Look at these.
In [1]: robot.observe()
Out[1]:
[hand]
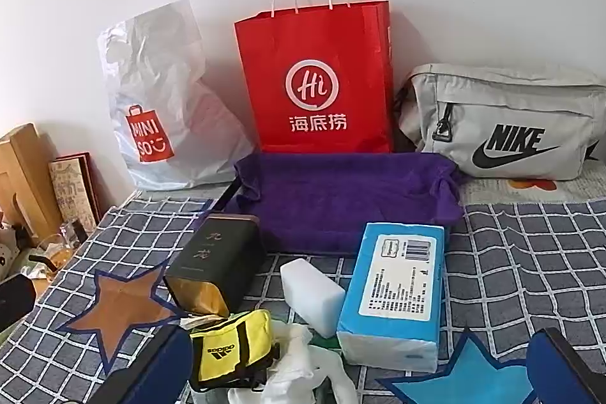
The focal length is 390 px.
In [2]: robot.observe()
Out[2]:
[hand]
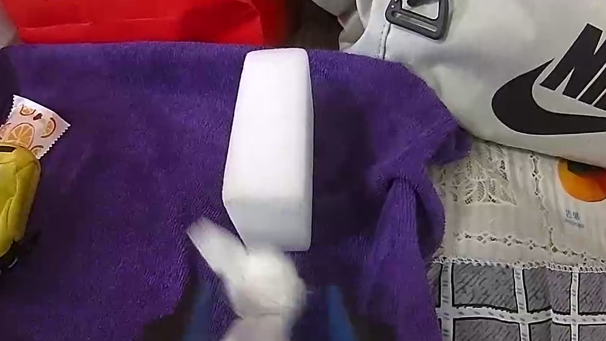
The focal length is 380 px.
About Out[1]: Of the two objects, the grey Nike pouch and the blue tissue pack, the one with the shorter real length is the blue tissue pack.
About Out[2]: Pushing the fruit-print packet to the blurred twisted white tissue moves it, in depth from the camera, closer
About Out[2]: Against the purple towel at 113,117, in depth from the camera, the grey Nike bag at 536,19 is closer.
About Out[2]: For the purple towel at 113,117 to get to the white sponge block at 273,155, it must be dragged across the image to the right.
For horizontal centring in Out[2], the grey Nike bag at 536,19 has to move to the left.
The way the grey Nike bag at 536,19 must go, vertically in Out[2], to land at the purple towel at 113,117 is down.
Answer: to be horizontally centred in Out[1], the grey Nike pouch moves left.
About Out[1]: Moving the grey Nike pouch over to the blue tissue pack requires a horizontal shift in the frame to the left.
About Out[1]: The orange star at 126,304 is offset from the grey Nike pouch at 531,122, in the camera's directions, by 574 millimeters left, 263 millimeters down and 122 millimeters back.
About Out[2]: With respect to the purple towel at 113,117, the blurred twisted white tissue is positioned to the right in the frame.
